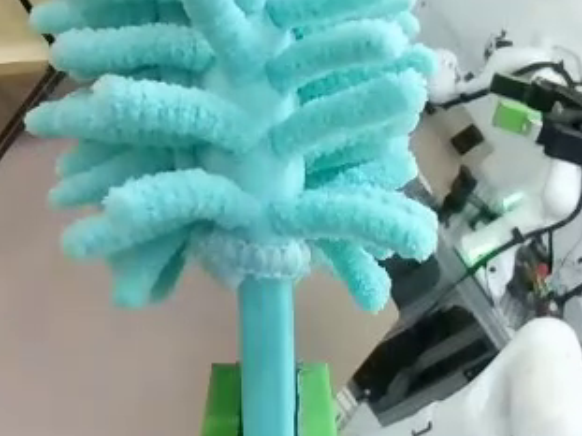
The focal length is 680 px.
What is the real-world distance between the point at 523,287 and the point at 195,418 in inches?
68.43

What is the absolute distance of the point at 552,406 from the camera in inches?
30.89

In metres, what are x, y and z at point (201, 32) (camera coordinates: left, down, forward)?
(0.014, -0.030, 0.107)

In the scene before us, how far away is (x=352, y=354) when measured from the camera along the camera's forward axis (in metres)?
0.955

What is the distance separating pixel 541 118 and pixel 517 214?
149.2 cm

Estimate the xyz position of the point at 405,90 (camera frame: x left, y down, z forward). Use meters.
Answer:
(-0.019, -0.021, 0.110)

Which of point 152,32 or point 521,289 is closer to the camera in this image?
point 152,32

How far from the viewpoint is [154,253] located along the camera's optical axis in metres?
0.112

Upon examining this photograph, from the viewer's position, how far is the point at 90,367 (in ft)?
1.984

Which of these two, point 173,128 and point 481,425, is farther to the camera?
point 481,425

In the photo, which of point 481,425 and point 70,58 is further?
point 481,425

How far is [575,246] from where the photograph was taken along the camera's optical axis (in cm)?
286.8

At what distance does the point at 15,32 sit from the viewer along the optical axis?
52.8 cm

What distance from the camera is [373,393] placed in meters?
2.353

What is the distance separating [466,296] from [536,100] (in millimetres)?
1452

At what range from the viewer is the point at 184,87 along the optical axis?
4.20 inches

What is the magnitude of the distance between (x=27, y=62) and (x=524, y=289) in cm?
198.2

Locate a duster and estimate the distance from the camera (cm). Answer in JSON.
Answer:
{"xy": [231, 17], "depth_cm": 10.5}
